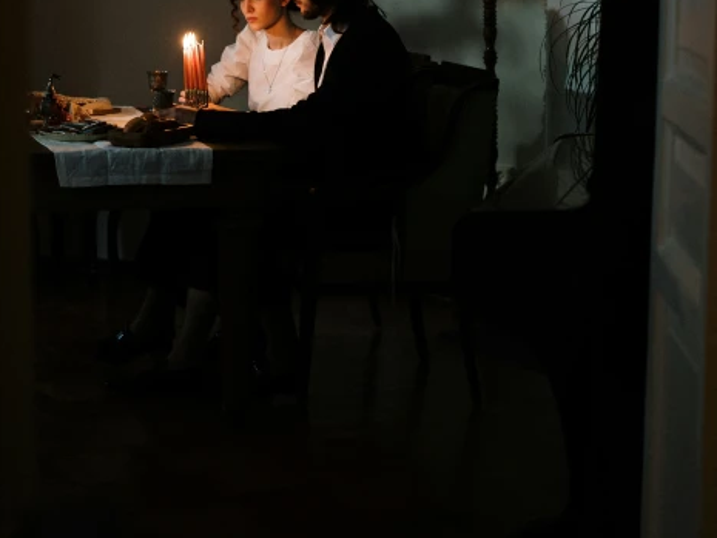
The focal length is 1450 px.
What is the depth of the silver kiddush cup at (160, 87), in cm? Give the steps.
Endpoints: (158, 70), (162, 109)
True size: about 11.5 cm
Size in pixels = sqrt((162 - 158)^2 + (109 - 70)^2) = 39 px
Distance from the camera = focal length * true size / size in pixels = 1450 * 11.5 / 39 = 427.6 cm
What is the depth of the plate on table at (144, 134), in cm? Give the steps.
Endpoints: (108, 133), (193, 133)
True size: about 22.1 cm
Size in pixels = 193 - 108 = 85 px
Distance from the camera = focal length * true size / size in pixels = 1450 * 22.1 / 85 = 377.0 cm
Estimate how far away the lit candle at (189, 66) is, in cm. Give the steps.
Endpoints: (189, 32), (189, 91)
True size: about 17.4 cm
Size in pixels = 91 - 32 = 59 px
Distance from the camera = focal length * true size / size in pixels = 1450 * 17.4 / 59 = 427.6 cm
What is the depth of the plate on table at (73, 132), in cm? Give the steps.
Endpoints: (37, 132), (110, 132)
True size: about 19.5 cm
Size in pixels = 110 - 37 = 73 px
Distance from the camera = focal length * true size / size in pixels = 1450 * 19.5 / 73 = 387.3 cm
